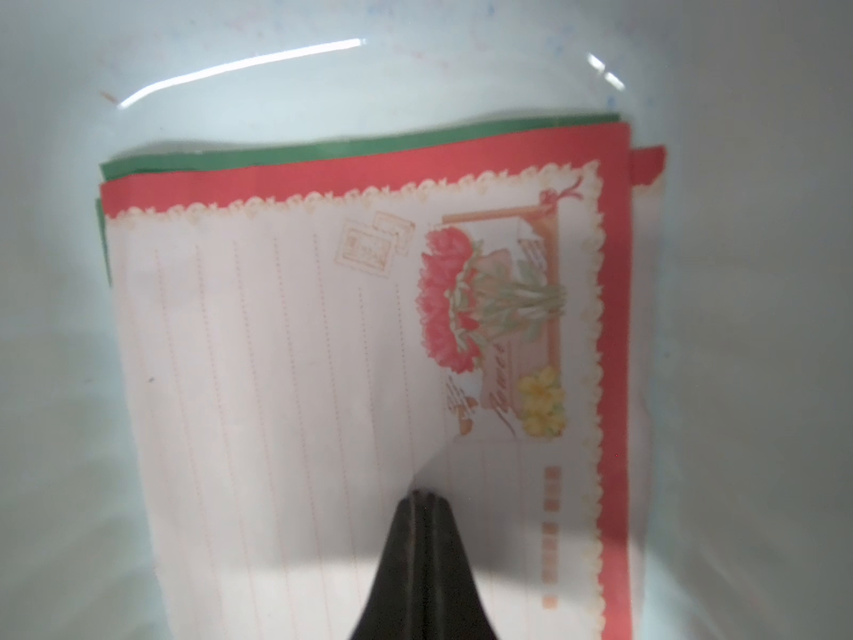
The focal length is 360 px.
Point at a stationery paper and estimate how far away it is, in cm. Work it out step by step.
Pixel: (374, 327)
Edges: (126, 381), (629, 380)
Span in pixels = √((629 − 126)² + (381 − 380)²) = 503 px
True span ≈ 12.7 cm
Depth = focal length × true span / span in pixels = 360 × 12.7 / 503 = 9.1 cm
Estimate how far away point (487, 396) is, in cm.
8.9
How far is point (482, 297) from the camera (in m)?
0.085
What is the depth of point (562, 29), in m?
0.078
